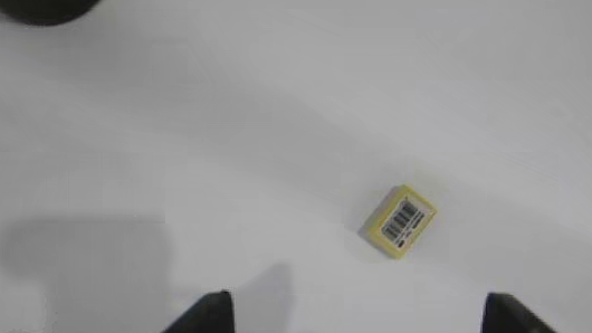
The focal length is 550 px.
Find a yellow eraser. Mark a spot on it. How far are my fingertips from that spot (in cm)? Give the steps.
Where the fingertips would meet: at (354, 330), depth ≈ 12.0 cm
Yellow eraser: at (404, 213), depth ≈ 26.4 cm
Forward = object depth - fingertip depth = 26.4 - 12.0 = 14.4 cm
Right of the fingertips ≈ 2.7 cm
Down from the fingertips ≈ -1.8 cm
Total distance = √(forward² + right² + down²) = √(14.4² + 2.7² + (-1.8)²) = 14.8 cm
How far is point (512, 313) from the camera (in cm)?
10.5
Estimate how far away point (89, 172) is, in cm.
28.2
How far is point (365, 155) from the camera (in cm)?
27.9
